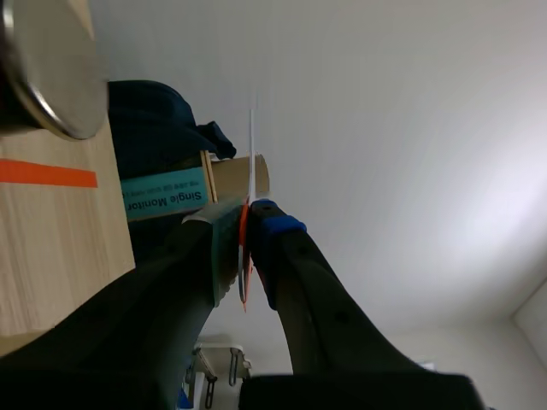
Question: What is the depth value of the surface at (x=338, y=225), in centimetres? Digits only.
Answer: 140.5

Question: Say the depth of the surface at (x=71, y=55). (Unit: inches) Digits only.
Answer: 4.4

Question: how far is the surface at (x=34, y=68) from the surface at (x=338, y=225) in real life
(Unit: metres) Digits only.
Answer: 1.357

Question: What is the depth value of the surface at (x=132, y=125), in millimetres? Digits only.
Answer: 514

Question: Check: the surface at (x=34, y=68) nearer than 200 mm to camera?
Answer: yes

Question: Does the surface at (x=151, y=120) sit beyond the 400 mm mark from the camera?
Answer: yes

